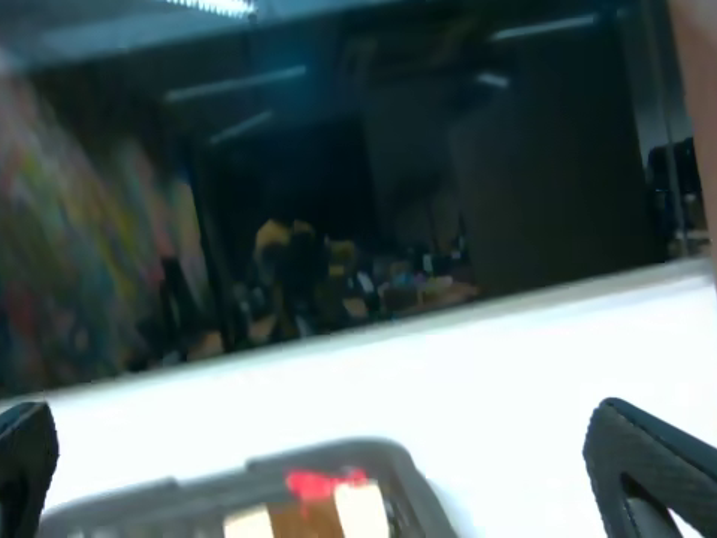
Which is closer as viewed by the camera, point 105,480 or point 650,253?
point 105,480

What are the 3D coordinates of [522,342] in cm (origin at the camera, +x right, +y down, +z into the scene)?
(21.1, 9.6, 64.4)

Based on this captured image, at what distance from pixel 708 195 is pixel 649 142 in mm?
98

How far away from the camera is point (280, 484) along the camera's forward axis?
545 millimetres

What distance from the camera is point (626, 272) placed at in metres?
0.679

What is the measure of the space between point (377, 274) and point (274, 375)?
0.626 ft

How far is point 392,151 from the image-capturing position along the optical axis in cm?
65.2

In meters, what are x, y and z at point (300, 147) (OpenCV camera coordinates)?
(-0.077, -0.162, 0.641)

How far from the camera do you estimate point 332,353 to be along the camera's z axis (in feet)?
2.033

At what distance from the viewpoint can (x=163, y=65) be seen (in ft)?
2.030

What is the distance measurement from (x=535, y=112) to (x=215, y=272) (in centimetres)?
47.7

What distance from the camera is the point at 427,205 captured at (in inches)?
25.90

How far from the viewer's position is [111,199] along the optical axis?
623 mm

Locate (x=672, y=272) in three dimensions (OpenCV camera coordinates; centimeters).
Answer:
(41.8, 0.5, 67.1)

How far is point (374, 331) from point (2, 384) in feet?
1.674

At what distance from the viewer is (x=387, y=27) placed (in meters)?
0.638

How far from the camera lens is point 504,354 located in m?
0.642

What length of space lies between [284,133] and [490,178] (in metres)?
0.282

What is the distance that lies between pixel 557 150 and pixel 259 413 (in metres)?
0.521
